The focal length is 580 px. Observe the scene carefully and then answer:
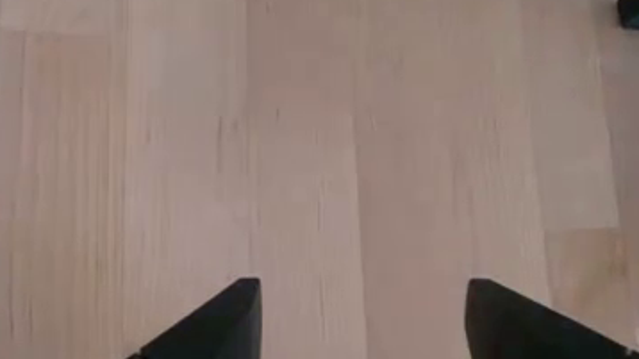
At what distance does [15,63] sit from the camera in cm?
21.5

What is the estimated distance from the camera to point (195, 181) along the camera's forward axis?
22.6 cm

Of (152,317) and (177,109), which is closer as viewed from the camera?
(152,317)

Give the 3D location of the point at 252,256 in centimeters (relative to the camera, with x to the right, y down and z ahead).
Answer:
(-2.6, 3.0, 22.7)

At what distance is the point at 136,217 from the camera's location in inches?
8.52

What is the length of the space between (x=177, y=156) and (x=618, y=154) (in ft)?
0.723

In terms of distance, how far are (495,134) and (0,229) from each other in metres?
0.212

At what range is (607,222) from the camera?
0.937 ft

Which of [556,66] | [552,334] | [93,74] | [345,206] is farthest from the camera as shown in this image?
[556,66]

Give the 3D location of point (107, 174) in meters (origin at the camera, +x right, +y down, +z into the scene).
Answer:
(-0.079, -0.002, 0.217)

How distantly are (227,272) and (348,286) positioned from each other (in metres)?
0.050

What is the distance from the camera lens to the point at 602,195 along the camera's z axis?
0.946 feet

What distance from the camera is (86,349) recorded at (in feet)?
0.660

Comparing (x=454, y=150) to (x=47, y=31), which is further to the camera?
(x=454, y=150)

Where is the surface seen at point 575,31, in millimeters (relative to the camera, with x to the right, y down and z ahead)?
(134, -77, 306)

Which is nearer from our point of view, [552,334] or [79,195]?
[552,334]

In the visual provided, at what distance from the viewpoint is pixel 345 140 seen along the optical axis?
0.250 meters

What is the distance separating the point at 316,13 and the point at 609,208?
0.172 meters

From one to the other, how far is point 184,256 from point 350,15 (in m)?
0.130

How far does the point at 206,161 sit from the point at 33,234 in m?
0.068

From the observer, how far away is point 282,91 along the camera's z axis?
0.246 m

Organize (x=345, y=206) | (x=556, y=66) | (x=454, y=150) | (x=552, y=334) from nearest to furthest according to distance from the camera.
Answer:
(x=552, y=334) → (x=345, y=206) → (x=454, y=150) → (x=556, y=66)

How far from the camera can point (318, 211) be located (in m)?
0.240
